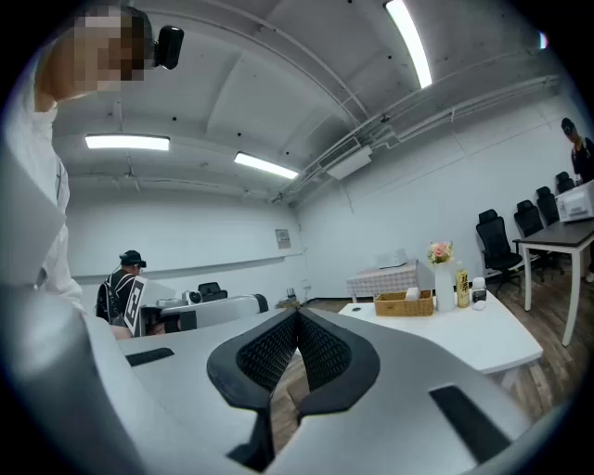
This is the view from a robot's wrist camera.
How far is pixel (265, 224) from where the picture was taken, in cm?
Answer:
343.9
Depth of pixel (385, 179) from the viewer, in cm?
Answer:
242.4
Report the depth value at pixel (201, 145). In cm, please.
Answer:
166.3
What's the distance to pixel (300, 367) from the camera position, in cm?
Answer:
116.7
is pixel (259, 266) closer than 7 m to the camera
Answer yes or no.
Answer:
Yes.
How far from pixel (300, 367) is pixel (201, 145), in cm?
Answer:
321.8
